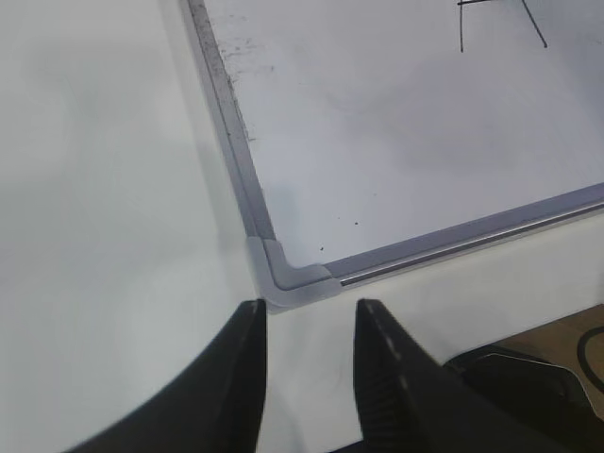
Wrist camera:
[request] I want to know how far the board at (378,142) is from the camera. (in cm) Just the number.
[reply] 31.5
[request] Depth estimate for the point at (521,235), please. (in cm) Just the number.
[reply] 29.8
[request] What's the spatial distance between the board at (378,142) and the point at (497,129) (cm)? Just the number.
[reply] 8.3
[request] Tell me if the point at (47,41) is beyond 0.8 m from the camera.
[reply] no
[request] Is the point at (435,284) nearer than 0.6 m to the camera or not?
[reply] yes
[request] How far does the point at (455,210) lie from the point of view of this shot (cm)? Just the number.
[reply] 30.1
